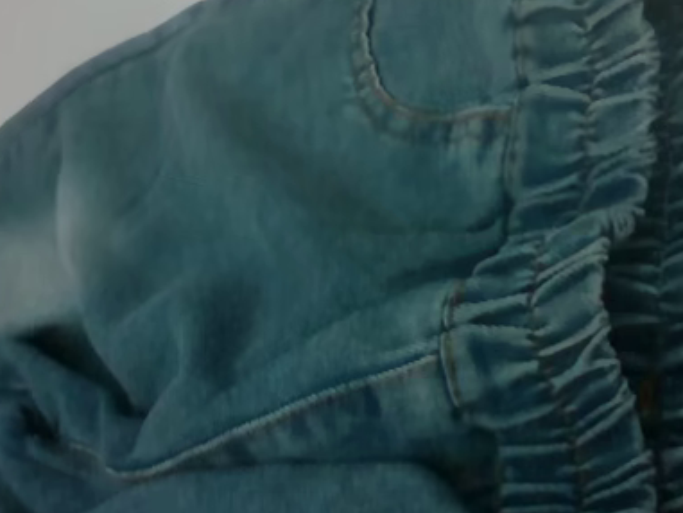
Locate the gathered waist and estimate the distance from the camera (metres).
x=608, y=287, 0.24 m
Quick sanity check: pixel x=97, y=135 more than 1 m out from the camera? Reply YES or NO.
NO
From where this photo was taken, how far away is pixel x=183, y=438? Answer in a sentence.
The camera is 0.32 m from pixel x=183, y=438.
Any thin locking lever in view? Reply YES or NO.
NO
